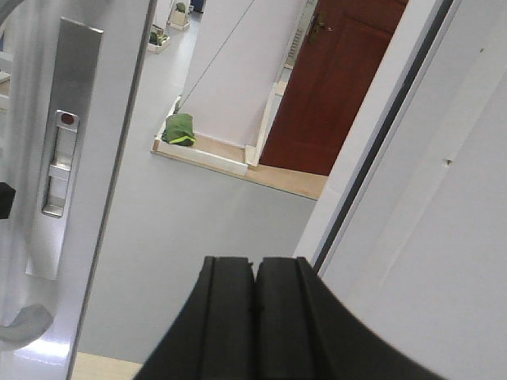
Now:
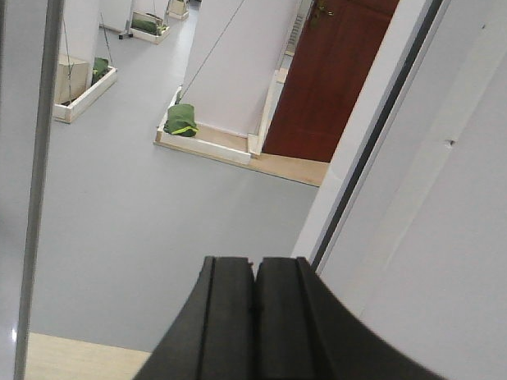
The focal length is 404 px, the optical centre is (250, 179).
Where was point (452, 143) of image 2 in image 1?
[449, 162]
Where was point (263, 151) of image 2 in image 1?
[260, 162]
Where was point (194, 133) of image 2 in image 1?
[191, 143]
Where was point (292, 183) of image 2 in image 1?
[288, 195]
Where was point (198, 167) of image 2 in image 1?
[195, 176]
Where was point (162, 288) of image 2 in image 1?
[156, 297]
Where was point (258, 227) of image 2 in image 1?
[254, 238]
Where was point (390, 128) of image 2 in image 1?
[389, 143]
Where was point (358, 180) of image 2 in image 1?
[358, 192]
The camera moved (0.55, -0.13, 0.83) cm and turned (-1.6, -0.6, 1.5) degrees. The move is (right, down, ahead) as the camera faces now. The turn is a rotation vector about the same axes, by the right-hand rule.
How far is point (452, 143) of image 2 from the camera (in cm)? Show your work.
Match in image 1: (449, 162)
Lens distortion: small
Without the rotation = (449, 162) rotated by (1.6, 0.6, -1.5) degrees = (454, 145)
Disparity in x = 454 - 452 = 2 px, too small to triangulate
Depth by eye ≈ 31.4 cm
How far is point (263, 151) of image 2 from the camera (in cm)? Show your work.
Match in image 1: (260, 162)
Lens distortion: small
Without the rotation = (260, 162) rotated by (1.6, 0.6, -1.5) degrees = (264, 150)
Disparity in x = 264 - 263 = 1 px, too small to triangulate
Depth by eye ≈ 296.7 cm
